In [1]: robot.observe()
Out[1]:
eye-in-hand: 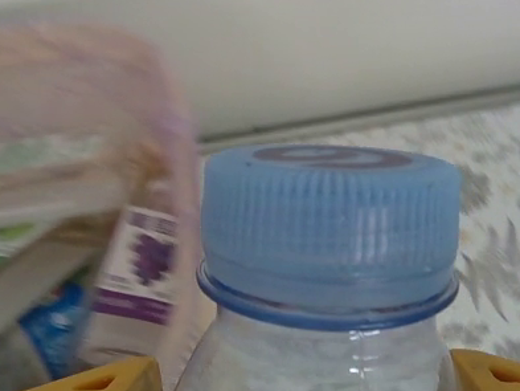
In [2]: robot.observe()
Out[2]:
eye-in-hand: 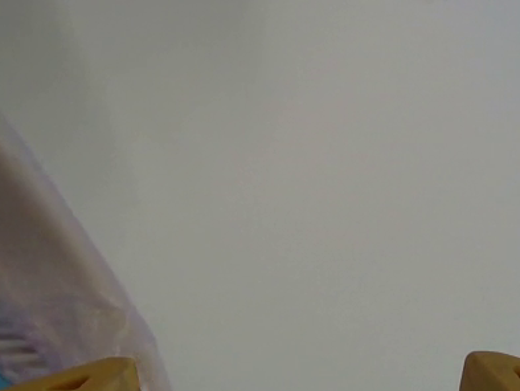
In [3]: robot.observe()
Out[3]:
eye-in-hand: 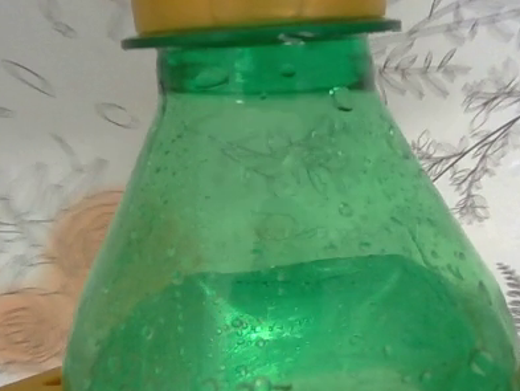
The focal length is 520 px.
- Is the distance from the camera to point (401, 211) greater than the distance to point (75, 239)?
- No
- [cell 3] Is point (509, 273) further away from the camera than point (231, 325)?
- Yes
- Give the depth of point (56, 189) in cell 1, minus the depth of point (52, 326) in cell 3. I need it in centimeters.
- 22.0 cm
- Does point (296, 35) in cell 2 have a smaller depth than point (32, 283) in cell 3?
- No
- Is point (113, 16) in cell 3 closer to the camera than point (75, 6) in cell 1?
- Yes
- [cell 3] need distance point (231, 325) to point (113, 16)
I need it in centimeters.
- 10.4 cm
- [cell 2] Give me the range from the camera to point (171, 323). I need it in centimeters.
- 42.6 cm
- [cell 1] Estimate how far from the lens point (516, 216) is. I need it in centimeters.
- 53.7 cm
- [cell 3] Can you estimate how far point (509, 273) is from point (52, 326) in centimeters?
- 14.2 cm
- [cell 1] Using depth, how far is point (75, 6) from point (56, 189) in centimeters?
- 20.5 cm
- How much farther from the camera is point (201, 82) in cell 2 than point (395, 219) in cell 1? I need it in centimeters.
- 21.1 cm
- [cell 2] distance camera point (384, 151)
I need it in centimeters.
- 27.5 cm
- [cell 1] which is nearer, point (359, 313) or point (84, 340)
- Point (359, 313)
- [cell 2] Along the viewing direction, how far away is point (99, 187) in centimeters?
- 34.0 cm
